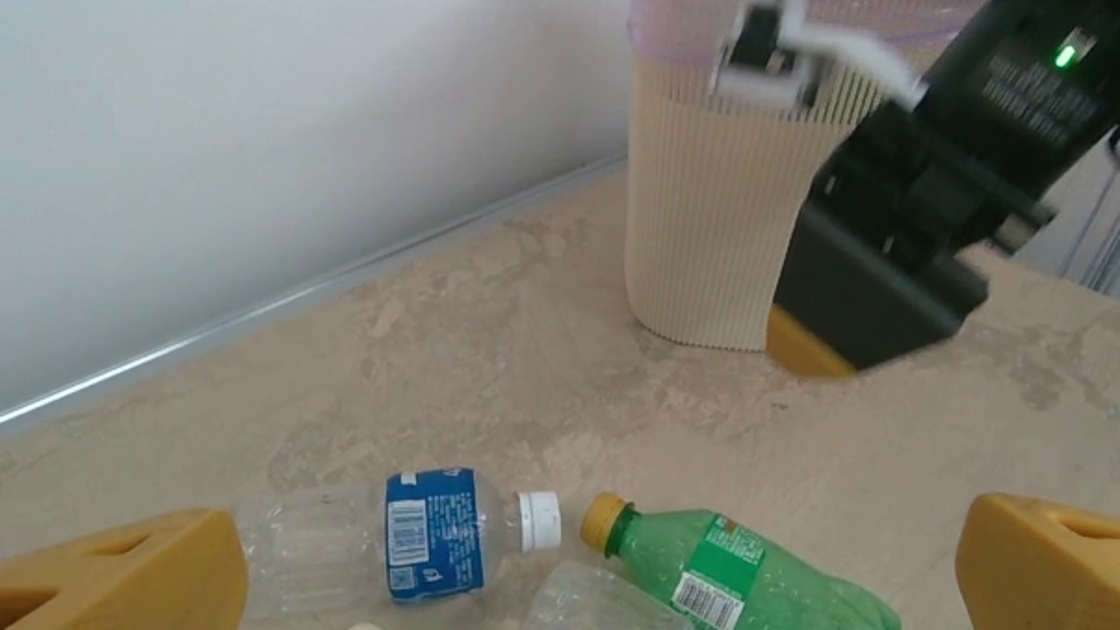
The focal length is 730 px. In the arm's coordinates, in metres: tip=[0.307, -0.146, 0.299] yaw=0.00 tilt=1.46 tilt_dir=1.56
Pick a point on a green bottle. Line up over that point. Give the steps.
Green bottle: pixel (753, 580)
Going straight down, the gripper lands: below the image
Offset right in the image ≈ 0.087 m
Offset up in the image ≈ 0.148 m
Image right, in the arm's axes = (cos(yaw), sin(yaw)) = (cos(0.00), sin(0.00)) = (1.000, 0.000)
Image up, in the arm's axes = (-sin(yaw), cos(yaw)) = (0.000, 1.000)
Move = offset right × image right + offset up × image up = 0.087 × (1.000, 0.000) + 0.148 × (0.000, 1.000) = (0.087, 0.148) m
Goal = tip + move = (0.307, -0.146) + (0.087, 0.148) = (0.394, 0.002) m
Length of the move = √(0.087² + 0.148²) = 0.172 m
Lined up before moving (within 0.02 m)? 0.172 ≥ 0.02, so no
